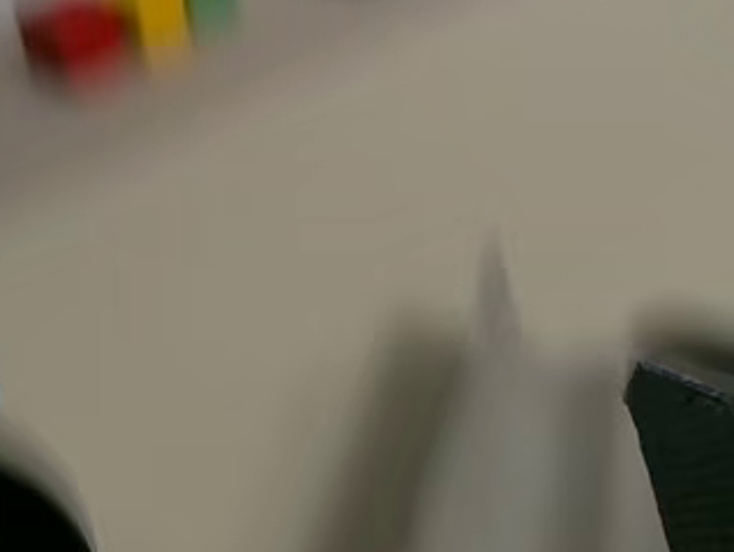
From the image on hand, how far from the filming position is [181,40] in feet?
1.676

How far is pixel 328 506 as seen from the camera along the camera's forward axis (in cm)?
27.1

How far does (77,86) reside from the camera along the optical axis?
480 mm

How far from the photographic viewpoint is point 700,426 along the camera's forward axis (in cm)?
9.3

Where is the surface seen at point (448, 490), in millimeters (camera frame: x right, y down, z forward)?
(24, 64, 277)

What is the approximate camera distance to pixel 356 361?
0.319 m

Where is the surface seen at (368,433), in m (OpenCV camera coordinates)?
(0.000, 0.051, 0.295)

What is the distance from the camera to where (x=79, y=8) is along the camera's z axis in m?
0.470

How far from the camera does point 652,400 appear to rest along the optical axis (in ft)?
0.343

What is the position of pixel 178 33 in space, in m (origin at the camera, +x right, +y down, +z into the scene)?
(-0.106, -0.137, 0.508)

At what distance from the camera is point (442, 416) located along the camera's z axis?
0.301 metres

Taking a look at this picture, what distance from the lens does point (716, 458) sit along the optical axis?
9.0 cm
